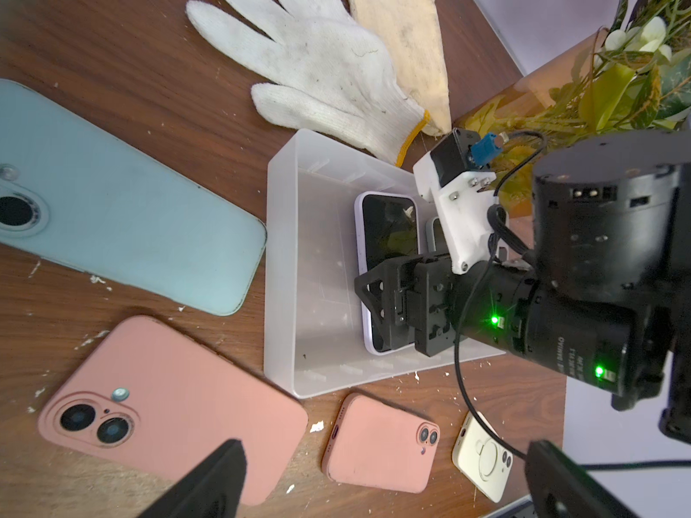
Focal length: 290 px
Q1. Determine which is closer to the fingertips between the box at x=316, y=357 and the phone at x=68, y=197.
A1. The box

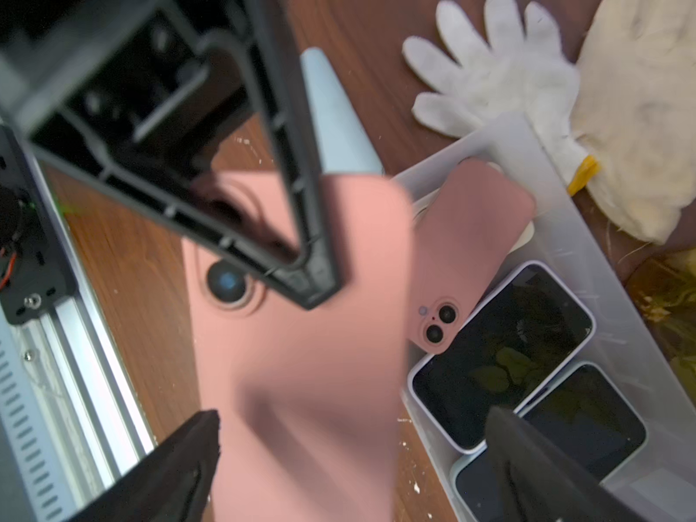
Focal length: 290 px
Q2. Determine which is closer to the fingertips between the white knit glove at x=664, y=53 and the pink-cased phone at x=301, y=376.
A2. The pink-cased phone

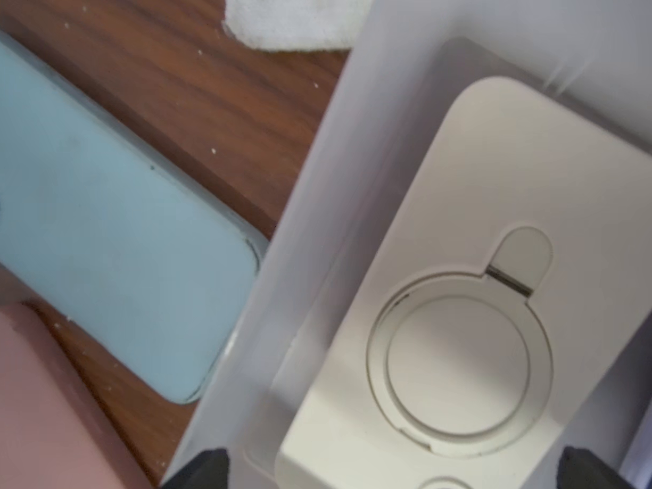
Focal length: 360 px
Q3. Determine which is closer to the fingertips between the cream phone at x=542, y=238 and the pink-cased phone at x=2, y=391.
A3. The cream phone

